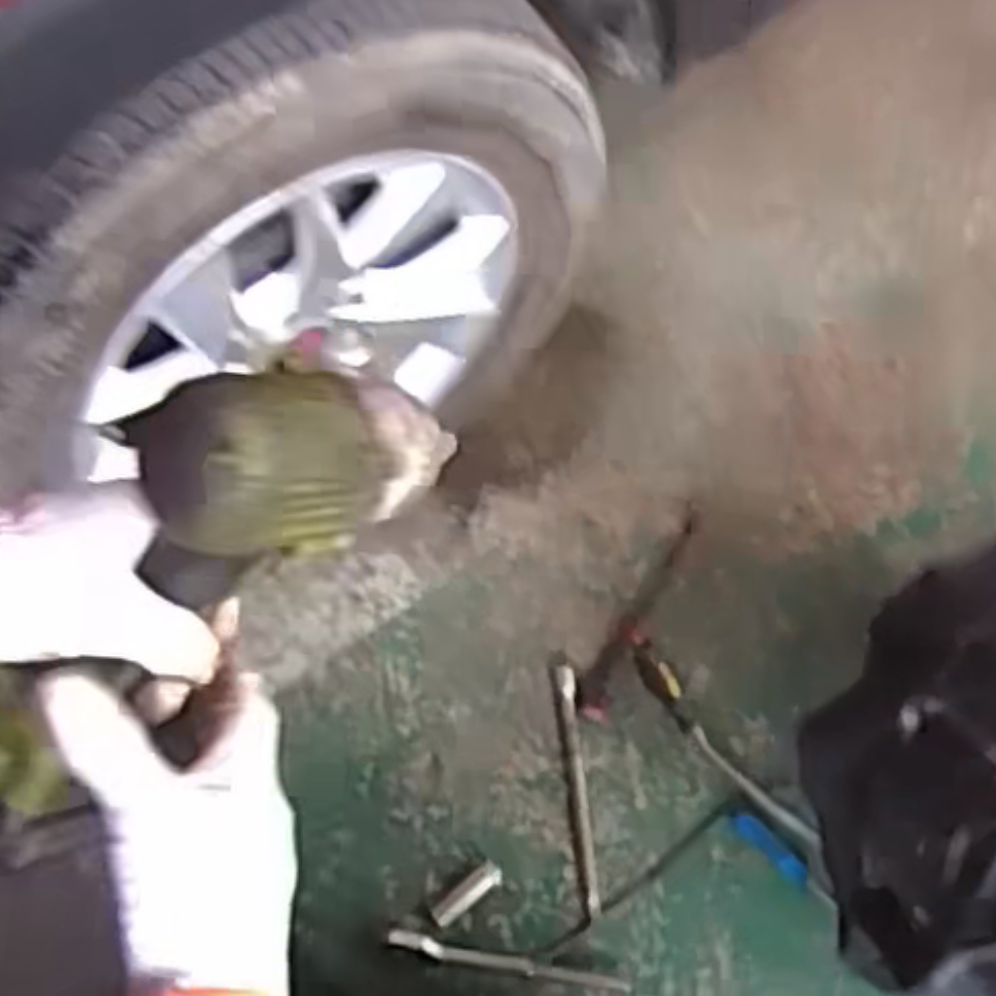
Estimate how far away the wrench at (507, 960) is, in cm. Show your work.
Edge pixels: (384, 937), (627, 992)
True size across the view ≈ 23.2 cm
Size in the image = √((627 − 384)² + (992 − 937)²) = 249 px
Focal length ≈ 1350 px
Distance = focal length × true size / size in the image = 1350 × 23.2 / 249 = 125.8 cm
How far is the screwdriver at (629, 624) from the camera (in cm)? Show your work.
Edge pixels: (693, 503), (580, 714)
True size across the view ≈ 24.1 cm
Size in the image = √((693 − 580)² + (714 − 503)²) = 239 px
Distance = focal length × true size / size in the image = 1350 × 24.1 / 239 = 136.1 cm
